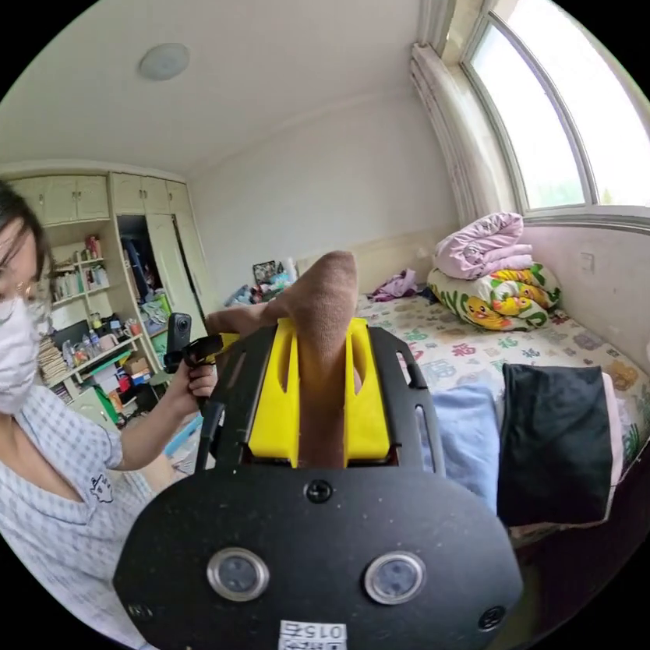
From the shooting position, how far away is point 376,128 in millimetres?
1798

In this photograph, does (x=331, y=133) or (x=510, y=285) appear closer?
(x=510, y=285)

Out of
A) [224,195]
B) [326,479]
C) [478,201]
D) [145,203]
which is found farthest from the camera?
[224,195]

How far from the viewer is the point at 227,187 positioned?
242.7 centimetres

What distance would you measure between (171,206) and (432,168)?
3209 mm

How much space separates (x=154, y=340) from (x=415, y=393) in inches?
109.41

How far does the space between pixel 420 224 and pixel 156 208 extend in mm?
3134

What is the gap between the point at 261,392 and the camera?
0.075 metres

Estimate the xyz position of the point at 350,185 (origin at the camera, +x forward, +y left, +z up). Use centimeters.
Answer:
(210.4, -28.5, 152.0)

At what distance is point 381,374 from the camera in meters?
0.081

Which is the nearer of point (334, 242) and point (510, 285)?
point (510, 285)

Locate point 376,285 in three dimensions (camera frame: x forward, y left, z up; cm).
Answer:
(228.7, -55.6, 41.8)

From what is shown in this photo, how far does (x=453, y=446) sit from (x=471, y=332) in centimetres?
85.2

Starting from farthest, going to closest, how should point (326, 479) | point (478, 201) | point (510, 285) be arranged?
point (478, 201), point (510, 285), point (326, 479)

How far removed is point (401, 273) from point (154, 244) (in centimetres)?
281.8

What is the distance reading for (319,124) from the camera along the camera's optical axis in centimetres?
193.6

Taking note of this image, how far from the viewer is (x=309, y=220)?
7.671 ft

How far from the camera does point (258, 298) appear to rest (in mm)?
2363

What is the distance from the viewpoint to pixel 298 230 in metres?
2.400

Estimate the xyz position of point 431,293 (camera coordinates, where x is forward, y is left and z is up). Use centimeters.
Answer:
(168.7, -88.2, 25.7)

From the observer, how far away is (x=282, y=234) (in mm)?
2462

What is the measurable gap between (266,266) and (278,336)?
271.9 cm

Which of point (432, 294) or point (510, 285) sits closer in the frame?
point (510, 285)
